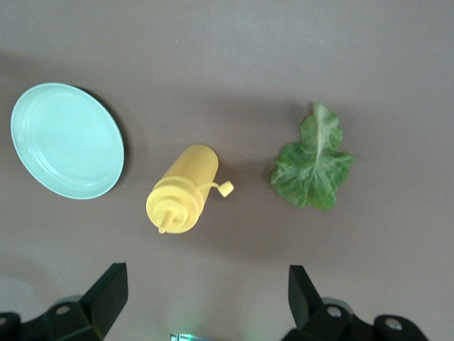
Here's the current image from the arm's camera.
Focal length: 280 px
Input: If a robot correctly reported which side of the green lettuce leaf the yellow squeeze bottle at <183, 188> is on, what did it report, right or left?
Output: Left.
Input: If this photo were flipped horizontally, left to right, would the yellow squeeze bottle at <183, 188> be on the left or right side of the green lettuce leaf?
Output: Right.
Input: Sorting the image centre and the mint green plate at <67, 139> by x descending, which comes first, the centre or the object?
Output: The centre.
